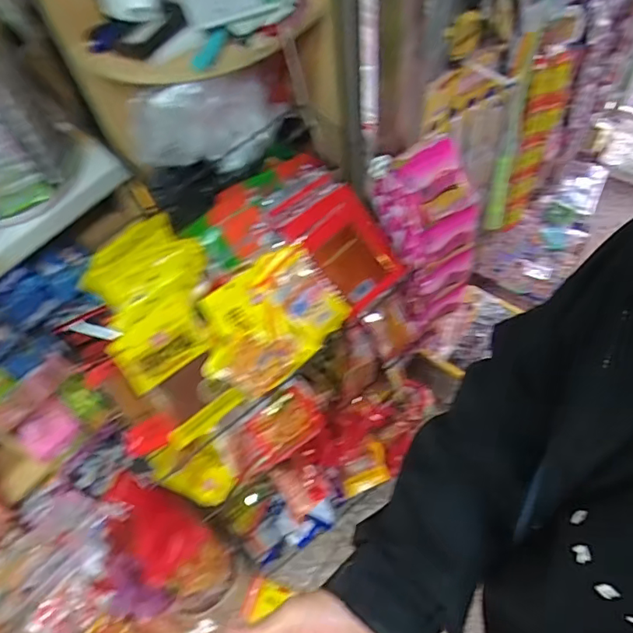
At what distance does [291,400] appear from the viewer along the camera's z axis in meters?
0.911

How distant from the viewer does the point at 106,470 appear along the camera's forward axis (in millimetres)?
1245

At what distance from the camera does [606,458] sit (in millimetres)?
289

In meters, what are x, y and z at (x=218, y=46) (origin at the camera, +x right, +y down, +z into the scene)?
(-0.127, -0.348, 0.707)

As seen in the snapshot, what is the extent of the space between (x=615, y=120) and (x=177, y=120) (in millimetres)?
1702

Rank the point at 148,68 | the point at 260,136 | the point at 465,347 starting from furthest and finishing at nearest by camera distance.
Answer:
1. the point at 465,347
2. the point at 260,136
3. the point at 148,68

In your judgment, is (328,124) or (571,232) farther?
(571,232)

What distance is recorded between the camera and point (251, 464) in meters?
0.911

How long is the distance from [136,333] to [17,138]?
0.318m

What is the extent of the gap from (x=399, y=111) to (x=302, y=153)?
0.555 ft

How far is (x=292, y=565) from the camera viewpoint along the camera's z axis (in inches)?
55.70

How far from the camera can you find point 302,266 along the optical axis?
2.670 feet

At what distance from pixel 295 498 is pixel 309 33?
2.493 ft

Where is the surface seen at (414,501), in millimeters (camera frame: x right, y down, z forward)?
(76, 144, 427)

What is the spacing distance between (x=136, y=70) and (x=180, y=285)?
0.950ft

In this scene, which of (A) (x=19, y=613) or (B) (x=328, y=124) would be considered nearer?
(B) (x=328, y=124)

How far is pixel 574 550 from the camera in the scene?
0.292m

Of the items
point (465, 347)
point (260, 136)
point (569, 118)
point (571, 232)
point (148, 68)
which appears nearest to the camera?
point (148, 68)

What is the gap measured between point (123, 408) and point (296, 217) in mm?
373

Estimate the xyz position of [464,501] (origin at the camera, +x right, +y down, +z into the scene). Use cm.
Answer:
(11.3, 14.1, 42.1)

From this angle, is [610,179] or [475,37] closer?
[475,37]

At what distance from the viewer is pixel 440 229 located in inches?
31.61

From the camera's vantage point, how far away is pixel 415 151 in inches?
30.00
